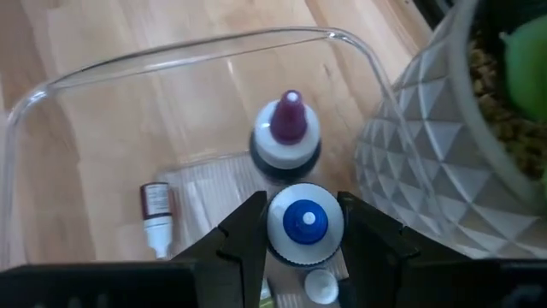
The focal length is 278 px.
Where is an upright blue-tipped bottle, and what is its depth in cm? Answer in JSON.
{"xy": [306, 220], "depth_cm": 8.7}
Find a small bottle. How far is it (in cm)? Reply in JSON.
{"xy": [155, 213], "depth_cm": 18.0}
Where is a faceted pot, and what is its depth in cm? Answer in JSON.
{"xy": [428, 128], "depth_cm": 10.4}
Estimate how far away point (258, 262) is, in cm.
8.2
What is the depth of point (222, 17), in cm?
24.8
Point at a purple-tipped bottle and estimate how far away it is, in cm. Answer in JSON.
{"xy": [288, 128], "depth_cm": 10.0}
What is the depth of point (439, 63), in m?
0.100
